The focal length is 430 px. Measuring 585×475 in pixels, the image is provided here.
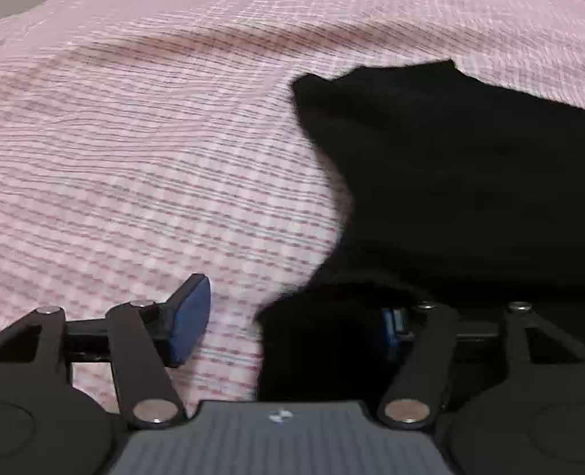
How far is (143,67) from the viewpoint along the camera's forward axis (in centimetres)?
29.9

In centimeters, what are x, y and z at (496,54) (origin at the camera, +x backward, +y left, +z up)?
(-33.6, -19.0, 16.3)

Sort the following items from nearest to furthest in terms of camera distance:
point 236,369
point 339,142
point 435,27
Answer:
point 236,369, point 339,142, point 435,27

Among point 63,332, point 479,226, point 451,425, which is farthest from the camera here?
point 479,226

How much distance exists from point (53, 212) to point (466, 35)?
0.371 metres

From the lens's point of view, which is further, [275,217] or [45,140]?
[45,140]

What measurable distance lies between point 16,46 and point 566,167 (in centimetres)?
50.4

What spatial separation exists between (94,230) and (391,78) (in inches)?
8.53

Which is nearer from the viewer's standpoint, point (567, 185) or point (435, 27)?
point (567, 185)

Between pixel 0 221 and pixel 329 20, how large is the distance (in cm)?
29.4

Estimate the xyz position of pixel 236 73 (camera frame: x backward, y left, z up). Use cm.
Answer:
(-29.5, 4.1, 11.9)

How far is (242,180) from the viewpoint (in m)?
0.213

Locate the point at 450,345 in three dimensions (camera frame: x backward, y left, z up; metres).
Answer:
(-0.086, -0.034, -0.024)

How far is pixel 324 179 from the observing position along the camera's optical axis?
21.6 centimetres

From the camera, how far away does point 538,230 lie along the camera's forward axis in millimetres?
181

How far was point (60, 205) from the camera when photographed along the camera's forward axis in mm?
197

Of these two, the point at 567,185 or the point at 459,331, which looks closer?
the point at 459,331

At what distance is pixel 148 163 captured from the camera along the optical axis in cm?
21.9

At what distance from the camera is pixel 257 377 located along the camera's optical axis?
0.139 meters

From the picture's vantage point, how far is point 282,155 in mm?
227

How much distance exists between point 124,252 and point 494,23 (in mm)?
429

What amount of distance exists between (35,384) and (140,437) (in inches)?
0.92

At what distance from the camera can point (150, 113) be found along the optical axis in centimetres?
25.7
